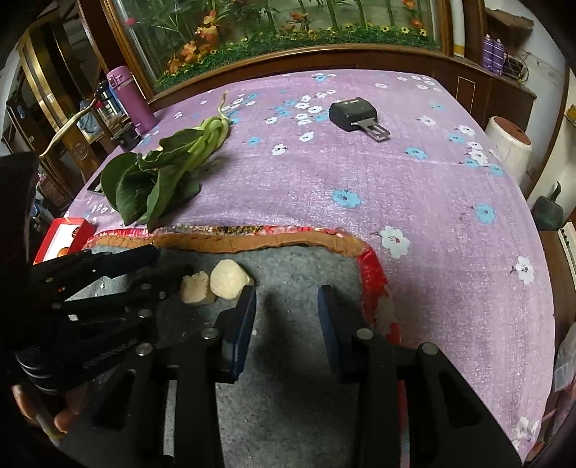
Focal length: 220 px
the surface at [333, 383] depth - 97 millimetres
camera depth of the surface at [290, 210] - 177 millimetres
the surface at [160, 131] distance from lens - 421 millimetres
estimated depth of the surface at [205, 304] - 137 millimetres
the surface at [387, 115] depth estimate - 232 millimetres
